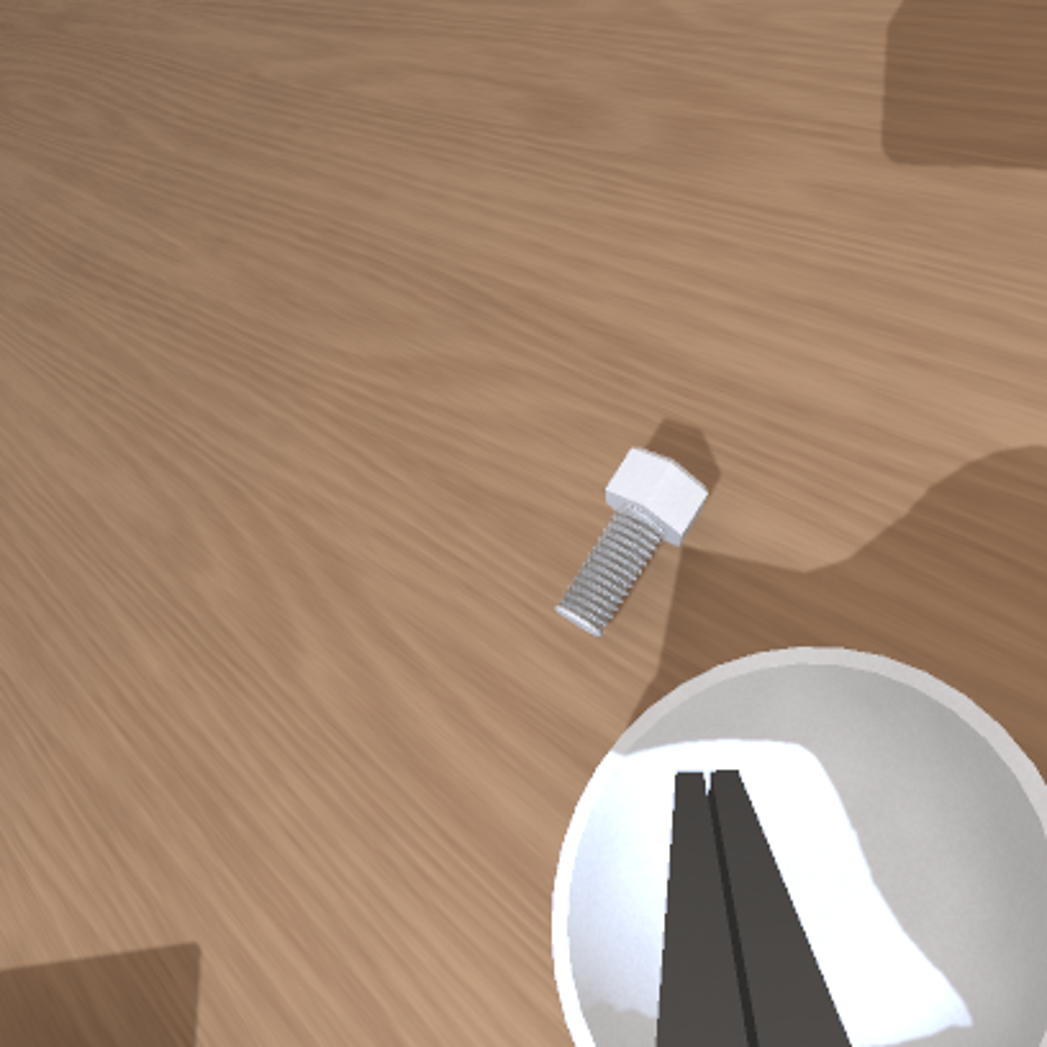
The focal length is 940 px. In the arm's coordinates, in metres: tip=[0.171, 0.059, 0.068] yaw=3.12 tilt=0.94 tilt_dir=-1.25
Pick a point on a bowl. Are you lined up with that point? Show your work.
Bowl: pixel (873, 876)
Where the gripper would land, going straight down: (785, 845)
Gap right in the picture ≈ 0.015 m
Gap up in the picture ≈ -0.007 m
Picture right, in the arm's axes = (cos(yaw), sin(yaw)) = (cos(3.12), sin(3.12)) = (-1.000, 0.022)
Picture up, in the arm's axes = (-sin(yaw), cos(yaw)) = (-0.022, -1.000)
Move = gap right × picture right + gap up × picture up = 0.015 × (-1.000, 0.022) + (-0.007) × (-0.022, -1.000) = (-0.015, 0.007) m
New position = tip + move = (0.171, 0.059) + (-0.015, 0.007) = (0.156, 0.066) m
Distance to move = √((-0.015)² + 0.007²) = 0.017 m
Lined up (within 0.02 m)? 0.017 < 0.02, so yes
